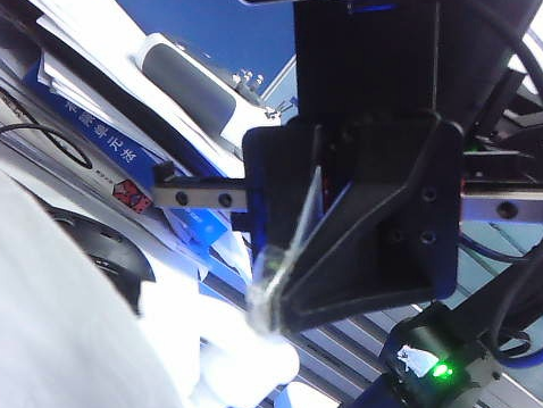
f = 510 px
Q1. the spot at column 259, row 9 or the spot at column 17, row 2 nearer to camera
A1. the spot at column 17, row 2

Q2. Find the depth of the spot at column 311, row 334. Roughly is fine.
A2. 951 mm

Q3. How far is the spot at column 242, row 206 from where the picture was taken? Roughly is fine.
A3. 206 mm

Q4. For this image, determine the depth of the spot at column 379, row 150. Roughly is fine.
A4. 163 mm

